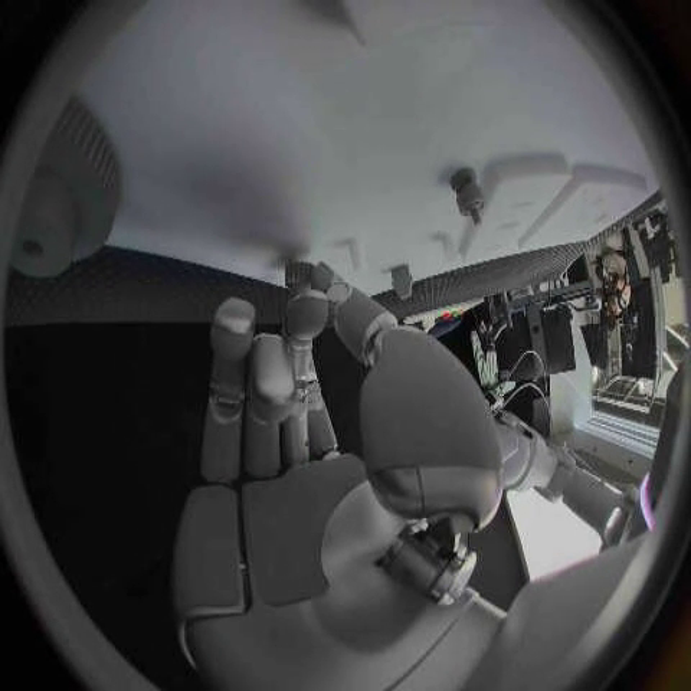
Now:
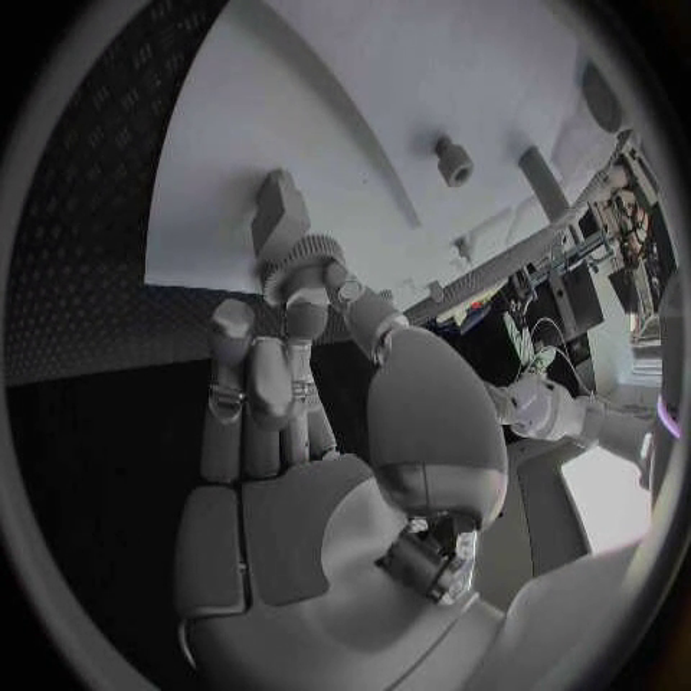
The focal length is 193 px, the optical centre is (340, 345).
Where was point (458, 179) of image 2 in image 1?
moved
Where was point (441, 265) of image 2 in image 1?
[416, 233]
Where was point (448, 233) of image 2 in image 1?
[441, 132]
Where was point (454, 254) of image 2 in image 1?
[443, 214]
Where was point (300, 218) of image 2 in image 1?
moved
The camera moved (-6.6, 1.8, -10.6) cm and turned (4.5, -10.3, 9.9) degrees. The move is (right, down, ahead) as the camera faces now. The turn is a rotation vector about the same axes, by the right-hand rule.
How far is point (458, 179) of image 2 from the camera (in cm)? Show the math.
Same point in image 1: it moved, so can't triangulate
Depth ≈ 5.8 cm
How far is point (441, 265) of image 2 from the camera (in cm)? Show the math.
Same point in image 1: (416, 233)
Lens distortion: too large to triangulate
Depth ≈ 22.2 cm
